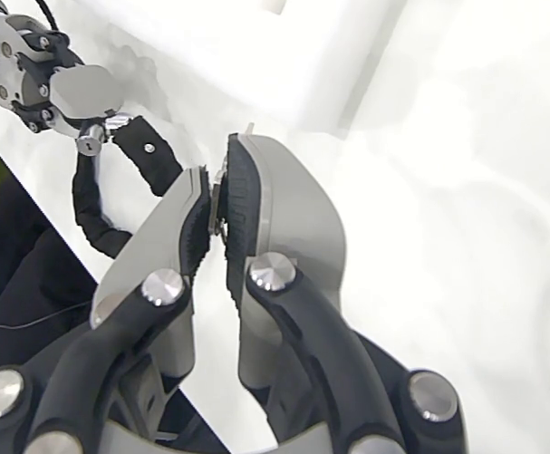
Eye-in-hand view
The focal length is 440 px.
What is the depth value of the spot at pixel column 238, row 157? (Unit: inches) The depth is 4.5 inches.
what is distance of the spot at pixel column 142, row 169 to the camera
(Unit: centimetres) About 33.1 centimetres.
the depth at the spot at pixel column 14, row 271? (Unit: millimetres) That's 839 millimetres.
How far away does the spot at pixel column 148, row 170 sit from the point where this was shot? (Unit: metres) 0.332 metres from the camera.
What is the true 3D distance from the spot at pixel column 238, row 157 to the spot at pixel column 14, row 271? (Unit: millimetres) Looks like 900 millimetres.
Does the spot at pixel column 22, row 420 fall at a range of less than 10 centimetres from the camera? yes
